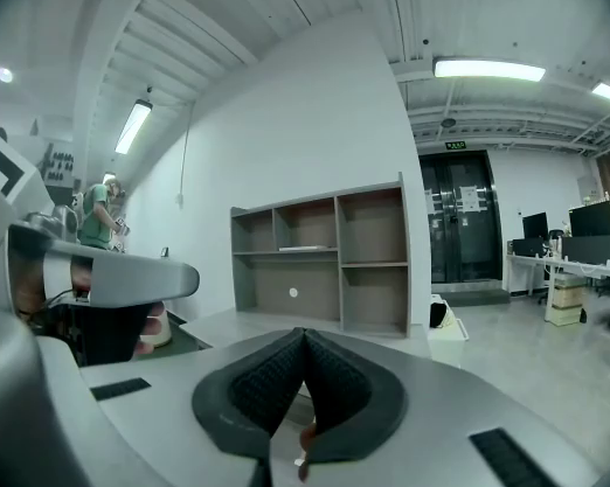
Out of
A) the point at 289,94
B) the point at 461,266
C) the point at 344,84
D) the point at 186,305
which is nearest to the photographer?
the point at 344,84

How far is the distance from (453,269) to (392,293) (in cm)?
324.5

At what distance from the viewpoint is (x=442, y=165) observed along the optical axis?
2.807 m

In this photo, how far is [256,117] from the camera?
1067 millimetres

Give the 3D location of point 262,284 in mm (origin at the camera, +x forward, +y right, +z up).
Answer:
(1015, -252, -243)

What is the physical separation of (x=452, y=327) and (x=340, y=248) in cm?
94.7

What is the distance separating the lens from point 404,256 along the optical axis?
671 mm

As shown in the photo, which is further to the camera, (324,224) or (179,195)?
(179,195)

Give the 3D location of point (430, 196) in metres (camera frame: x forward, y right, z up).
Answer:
(2.952, 2.440, 0.908)

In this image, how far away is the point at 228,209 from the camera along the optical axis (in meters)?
1.166

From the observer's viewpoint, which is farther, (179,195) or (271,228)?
(179,195)

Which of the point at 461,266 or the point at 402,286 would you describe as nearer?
the point at 402,286

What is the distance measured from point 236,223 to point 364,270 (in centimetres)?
73.1

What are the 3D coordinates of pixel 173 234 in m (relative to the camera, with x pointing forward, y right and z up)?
(1.588, -1.366, 0.096)

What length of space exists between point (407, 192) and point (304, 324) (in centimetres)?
73.7

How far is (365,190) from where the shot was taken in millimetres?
629

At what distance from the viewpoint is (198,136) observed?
56.25 inches

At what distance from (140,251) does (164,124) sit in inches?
76.70

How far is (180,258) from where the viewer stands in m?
1.509

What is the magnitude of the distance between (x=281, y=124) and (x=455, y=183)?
3.539 meters

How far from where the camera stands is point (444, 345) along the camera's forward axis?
71.7 cm

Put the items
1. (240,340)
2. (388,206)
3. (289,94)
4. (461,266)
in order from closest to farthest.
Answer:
1. (240,340)
2. (388,206)
3. (289,94)
4. (461,266)

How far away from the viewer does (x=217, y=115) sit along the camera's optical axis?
1.293m
